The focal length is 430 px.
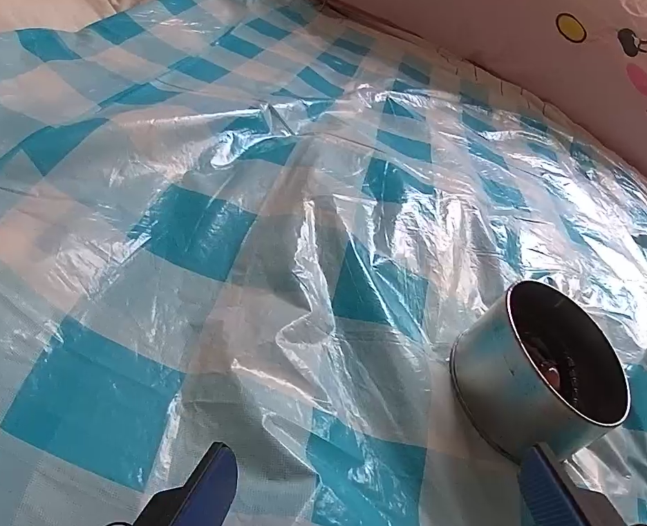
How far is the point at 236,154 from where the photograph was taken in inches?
10.94

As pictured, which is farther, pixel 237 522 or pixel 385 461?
pixel 385 461

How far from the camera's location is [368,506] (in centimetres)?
13.8

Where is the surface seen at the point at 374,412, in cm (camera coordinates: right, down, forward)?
(2.2, 6.4, 17.5)

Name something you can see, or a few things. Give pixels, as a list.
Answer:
- tin (538,370)

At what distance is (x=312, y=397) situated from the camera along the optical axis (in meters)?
0.165

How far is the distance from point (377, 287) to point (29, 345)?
172 millimetres

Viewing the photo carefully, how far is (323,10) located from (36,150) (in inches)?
27.25

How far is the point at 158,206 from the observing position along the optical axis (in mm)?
219

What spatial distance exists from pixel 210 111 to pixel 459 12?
0.653 meters

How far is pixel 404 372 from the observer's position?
0.628 feet

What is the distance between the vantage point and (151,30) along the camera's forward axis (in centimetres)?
35.7

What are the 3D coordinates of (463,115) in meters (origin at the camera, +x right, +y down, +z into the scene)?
(0.197, -0.224, 0.580)

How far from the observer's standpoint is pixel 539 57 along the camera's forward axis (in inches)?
27.92

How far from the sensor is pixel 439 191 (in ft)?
1.065

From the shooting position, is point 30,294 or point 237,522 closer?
point 237,522

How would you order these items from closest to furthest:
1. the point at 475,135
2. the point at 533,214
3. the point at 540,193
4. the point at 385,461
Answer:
the point at 385,461 → the point at 533,214 → the point at 540,193 → the point at 475,135

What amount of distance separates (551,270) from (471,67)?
607 millimetres
